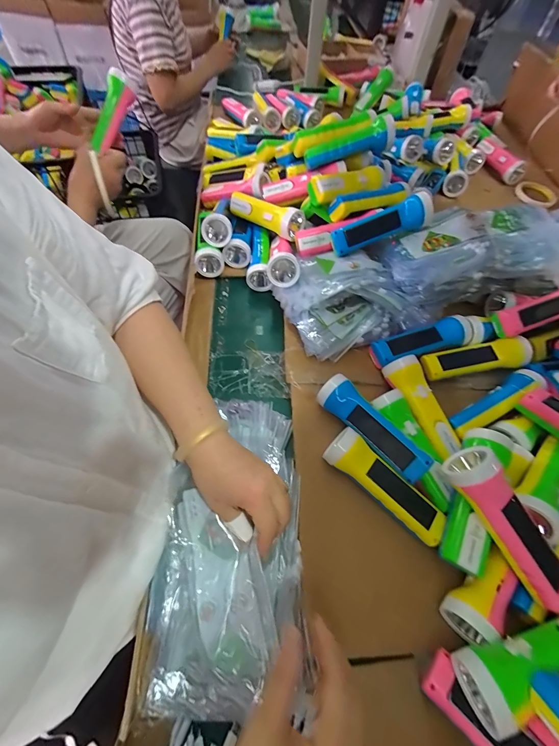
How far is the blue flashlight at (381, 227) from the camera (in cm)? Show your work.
Edge pixels: (332, 249), (432, 202)
Physical size ≈ 18.9 cm
Apparent size = √((432 - 332)² + (249 - 202)²) = 110 px
Focal length ≈ 300 px
Distance = focal length × physical size / apparent size = 300 × 18.9 / 110 = 51.5 cm
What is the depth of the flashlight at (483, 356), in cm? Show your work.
Edge pixels: (422, 367), (533, 349)
Physical size ≈ 17.6 cm
Apparent size = √((533 - 422)² + (367 - 349)²) = 112 px
Distance = focal length × physical size / apparent size = 300 × 17.6 / 112 = 47.1 cm
